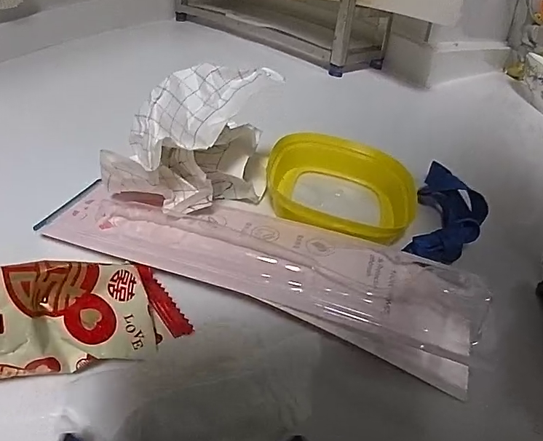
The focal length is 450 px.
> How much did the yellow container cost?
Can't tell from the photo.
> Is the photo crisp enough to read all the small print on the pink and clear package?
No, the image is a bit soft, so most of the small print is not legible.
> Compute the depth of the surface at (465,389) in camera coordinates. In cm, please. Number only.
14.9
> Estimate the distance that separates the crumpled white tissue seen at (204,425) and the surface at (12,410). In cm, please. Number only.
6.2
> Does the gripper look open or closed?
It looks open, going by the two dark tips set apart at the bottom edge, though little of it is in view.
